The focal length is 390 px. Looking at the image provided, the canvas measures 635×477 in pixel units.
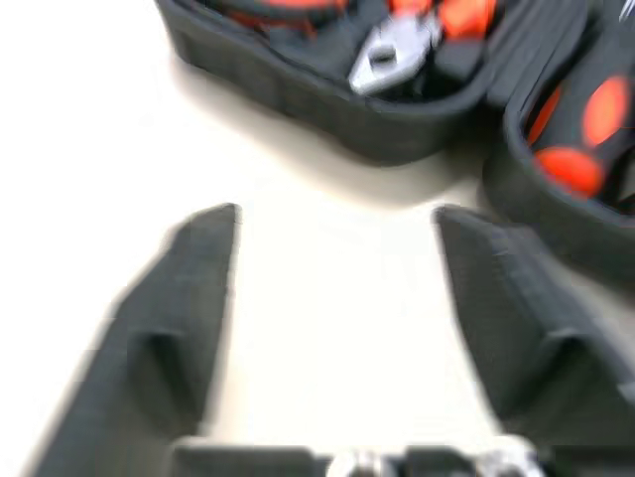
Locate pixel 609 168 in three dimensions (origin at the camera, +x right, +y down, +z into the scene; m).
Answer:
(0.093, -0.022, 0.121)

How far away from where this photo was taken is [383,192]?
140 mm

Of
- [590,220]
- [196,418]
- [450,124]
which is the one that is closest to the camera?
[196,418]

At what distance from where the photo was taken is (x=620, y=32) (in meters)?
0.159

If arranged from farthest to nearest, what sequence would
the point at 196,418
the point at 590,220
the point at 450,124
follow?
the point at 450,124, the point at 590,220, the point at 196,418

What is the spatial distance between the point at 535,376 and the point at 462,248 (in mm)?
31

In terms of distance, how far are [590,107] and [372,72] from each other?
0.076 metres

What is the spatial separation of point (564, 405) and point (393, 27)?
15.6cm

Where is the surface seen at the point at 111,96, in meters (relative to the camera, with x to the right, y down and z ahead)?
(-0.095, -0.065, 0.180)

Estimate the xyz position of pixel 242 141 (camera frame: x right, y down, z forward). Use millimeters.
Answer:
(-29, -39, 157)

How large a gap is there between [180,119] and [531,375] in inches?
6.23

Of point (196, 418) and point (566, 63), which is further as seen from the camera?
point (566, 63)

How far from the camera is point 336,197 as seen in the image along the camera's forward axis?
5.45 inches

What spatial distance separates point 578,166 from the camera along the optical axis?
0.120 metres

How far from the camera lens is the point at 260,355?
10.5 cm

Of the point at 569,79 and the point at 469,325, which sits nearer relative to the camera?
the point at 469,325

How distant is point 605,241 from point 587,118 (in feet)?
0.147

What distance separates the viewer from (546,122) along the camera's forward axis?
13.5 centimetres

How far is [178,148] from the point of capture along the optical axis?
156mm

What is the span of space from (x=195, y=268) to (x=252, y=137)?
101 mm

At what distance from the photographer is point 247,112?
168mm

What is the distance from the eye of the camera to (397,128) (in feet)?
0.444

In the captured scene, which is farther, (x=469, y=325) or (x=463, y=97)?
(x=463, y=97)
